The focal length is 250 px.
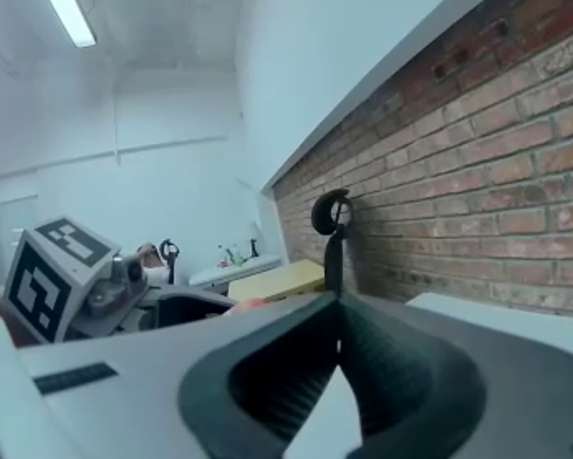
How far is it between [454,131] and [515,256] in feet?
1.079

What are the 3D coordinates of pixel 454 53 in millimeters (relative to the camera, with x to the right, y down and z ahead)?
(372, -399, 394)

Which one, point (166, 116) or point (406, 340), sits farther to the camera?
point (166, 116)

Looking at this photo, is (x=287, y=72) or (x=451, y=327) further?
(x=287, y=72)

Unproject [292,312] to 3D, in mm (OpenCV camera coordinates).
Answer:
(2, 32, 100)

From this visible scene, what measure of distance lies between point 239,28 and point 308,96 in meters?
1.912

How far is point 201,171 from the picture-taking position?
2.464 meters

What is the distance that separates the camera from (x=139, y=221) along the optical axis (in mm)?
2290

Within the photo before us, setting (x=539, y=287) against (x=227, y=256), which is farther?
(x=227, y=256)

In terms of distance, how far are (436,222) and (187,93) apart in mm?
2772

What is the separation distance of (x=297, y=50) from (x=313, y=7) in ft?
0.753

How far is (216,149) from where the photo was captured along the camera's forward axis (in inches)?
98.90

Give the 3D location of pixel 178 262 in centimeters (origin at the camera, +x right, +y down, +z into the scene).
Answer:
(-98.5, 31.5, 234.1)

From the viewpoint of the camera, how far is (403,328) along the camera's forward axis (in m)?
0.079

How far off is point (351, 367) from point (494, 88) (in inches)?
22.34

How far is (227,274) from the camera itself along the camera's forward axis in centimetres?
204.2

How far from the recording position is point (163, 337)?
84mm

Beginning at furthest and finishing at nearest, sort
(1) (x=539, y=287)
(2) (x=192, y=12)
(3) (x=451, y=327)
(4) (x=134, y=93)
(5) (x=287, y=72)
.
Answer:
(4) (x=134, y=93) → (2) (x=192, y=12) → (5) (x=287, y=72) → (1) (x=539, y=287) → (3) (x=451, y=327)

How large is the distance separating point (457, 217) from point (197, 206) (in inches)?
90.23

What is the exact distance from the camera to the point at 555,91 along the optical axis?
227mm

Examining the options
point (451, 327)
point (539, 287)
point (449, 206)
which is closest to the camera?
point (451, 327)

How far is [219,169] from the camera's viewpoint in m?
2.509

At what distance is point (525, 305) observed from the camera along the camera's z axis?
15.88 inches
